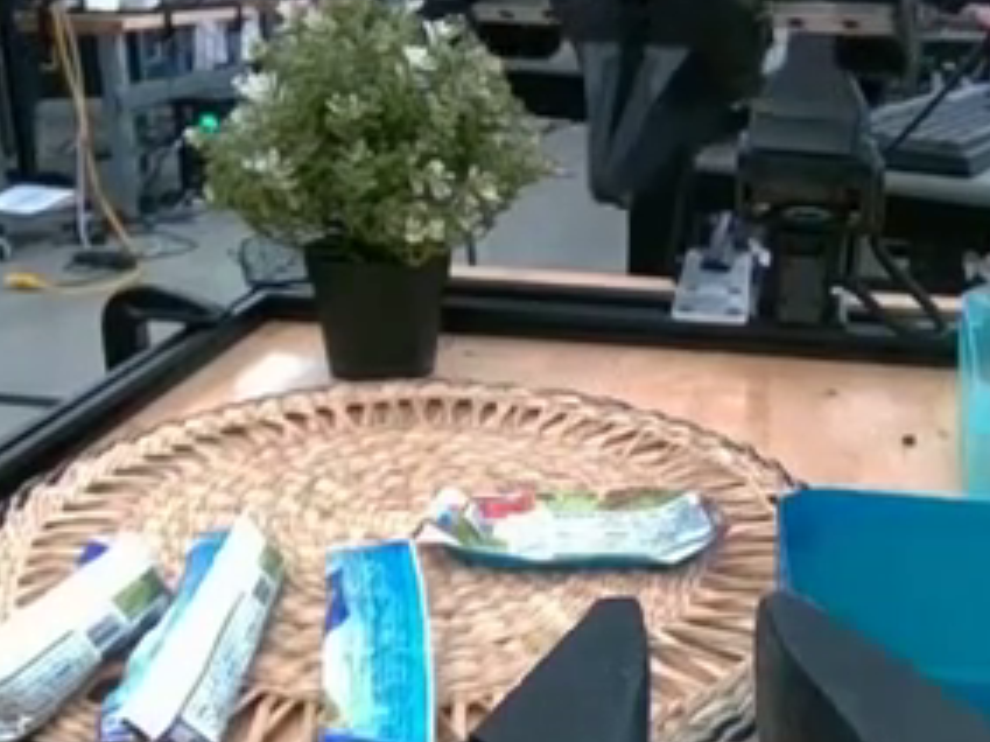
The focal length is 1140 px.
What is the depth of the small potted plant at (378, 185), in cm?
60.1
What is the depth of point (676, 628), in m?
0.430
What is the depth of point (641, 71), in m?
0.405
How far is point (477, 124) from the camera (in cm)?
60.5
